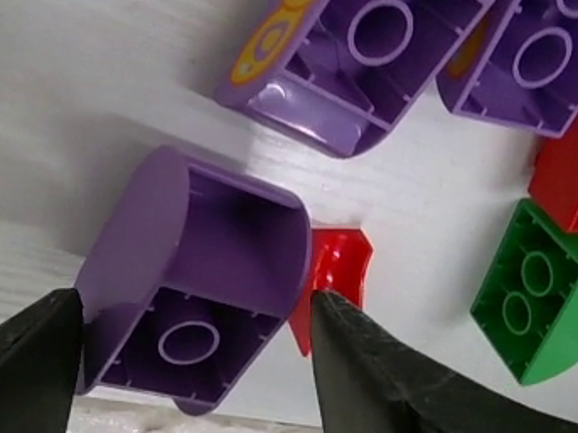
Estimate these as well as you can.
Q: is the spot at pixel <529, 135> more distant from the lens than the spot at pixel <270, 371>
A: no
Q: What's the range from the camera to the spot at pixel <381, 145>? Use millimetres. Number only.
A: 174
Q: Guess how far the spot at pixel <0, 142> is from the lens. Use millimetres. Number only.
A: 142
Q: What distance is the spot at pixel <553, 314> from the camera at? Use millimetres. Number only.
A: 196
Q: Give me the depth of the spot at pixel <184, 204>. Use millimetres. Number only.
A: 126
